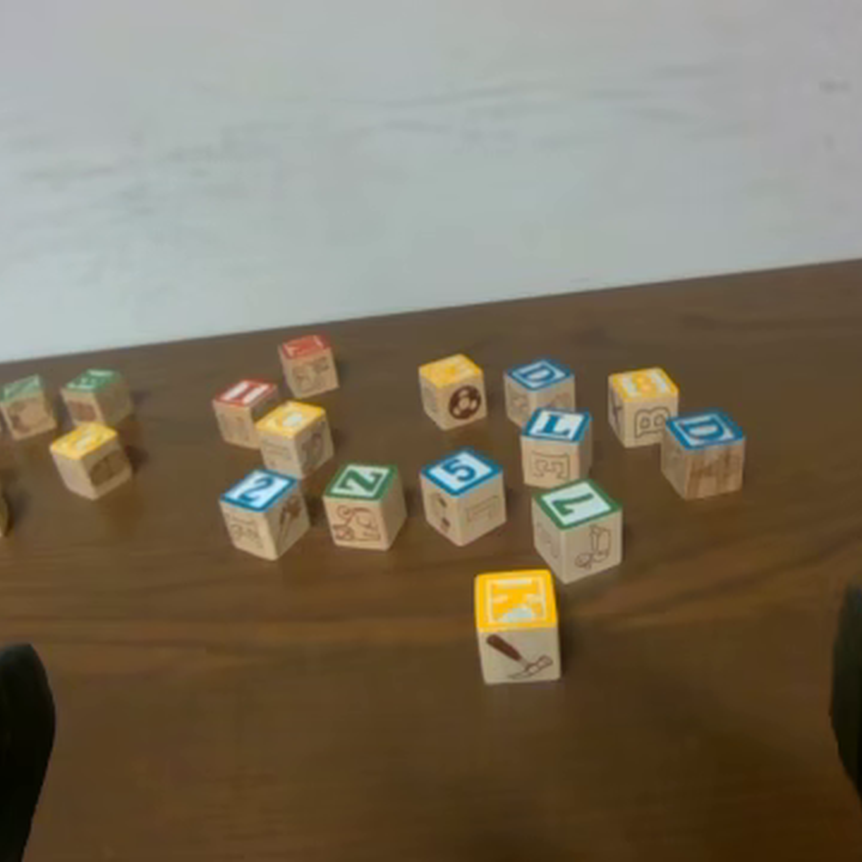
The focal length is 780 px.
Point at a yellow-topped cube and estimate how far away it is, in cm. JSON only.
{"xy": [513, 595], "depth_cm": 29.8}
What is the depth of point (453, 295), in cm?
61.5
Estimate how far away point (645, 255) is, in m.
0.597
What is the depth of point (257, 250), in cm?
59.5
